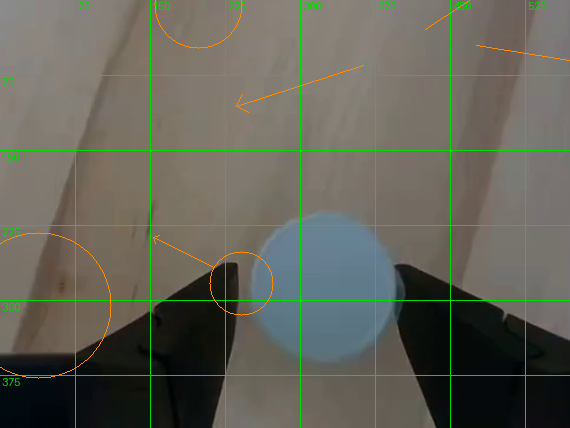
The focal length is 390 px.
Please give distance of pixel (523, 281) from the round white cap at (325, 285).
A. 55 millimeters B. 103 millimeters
B
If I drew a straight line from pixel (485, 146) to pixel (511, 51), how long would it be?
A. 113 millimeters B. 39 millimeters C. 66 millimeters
B
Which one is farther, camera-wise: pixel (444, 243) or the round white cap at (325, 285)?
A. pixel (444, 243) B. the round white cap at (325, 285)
A
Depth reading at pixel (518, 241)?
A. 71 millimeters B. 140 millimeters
B
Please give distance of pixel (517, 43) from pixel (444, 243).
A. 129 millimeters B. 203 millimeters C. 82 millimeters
C
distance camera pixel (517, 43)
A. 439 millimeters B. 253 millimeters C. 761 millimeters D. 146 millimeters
D
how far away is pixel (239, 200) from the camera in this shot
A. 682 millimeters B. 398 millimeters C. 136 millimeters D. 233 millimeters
C
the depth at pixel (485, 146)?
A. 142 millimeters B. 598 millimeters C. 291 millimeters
A
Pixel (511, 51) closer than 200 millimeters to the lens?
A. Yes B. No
A
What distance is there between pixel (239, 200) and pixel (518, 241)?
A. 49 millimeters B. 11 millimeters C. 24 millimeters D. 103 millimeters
D
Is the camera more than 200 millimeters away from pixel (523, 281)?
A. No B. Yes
A
